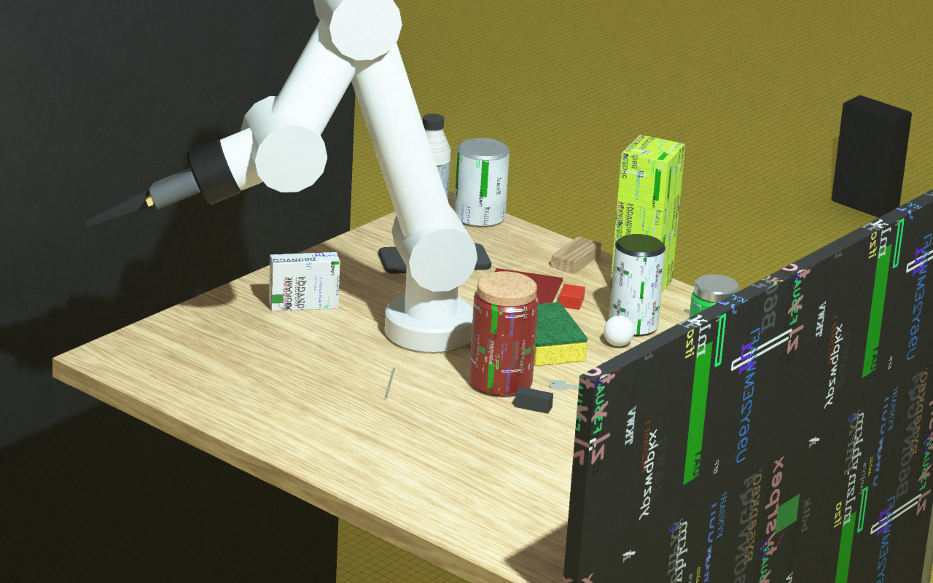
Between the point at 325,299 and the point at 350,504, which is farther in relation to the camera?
the point at 325,299

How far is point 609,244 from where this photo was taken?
6.053 m

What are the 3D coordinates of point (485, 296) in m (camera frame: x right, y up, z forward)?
(0.024, -0.007, 3.438)

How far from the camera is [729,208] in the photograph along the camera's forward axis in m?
6.265

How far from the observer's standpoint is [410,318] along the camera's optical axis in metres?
3.596

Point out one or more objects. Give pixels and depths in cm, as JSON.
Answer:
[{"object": "block", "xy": [576, 255], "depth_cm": 383.3}]

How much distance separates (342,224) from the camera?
13.828 ft

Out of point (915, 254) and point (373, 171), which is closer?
point (915, 254)

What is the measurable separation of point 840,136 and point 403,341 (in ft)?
9.365

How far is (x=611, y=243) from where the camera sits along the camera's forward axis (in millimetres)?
6061

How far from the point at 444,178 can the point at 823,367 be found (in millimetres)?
810

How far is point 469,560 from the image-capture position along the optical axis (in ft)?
10.283

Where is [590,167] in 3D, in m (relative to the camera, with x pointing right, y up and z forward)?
(0.287, 0.287, 6.432)

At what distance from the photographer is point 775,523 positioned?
333.7 centimetres

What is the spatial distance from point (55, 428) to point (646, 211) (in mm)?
876

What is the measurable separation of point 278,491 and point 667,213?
90.9 cm

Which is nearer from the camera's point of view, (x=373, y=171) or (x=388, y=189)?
(x=388, y=189)

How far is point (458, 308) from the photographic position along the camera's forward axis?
3628 millimetres
